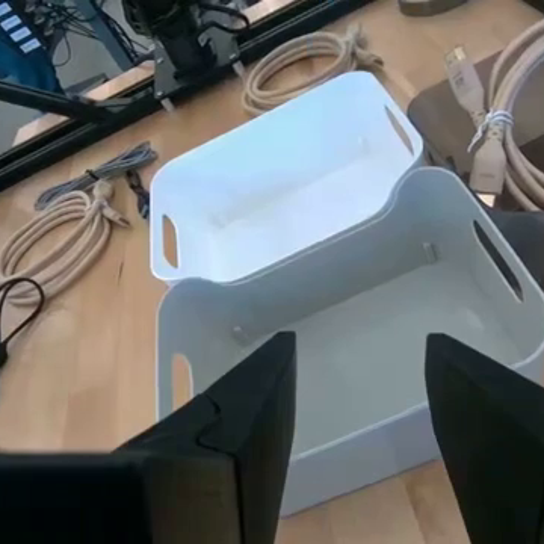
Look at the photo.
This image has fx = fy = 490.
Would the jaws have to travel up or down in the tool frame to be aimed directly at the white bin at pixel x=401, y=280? down
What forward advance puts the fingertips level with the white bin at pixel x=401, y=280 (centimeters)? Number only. 22.2
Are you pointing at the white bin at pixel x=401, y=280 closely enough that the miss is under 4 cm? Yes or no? no
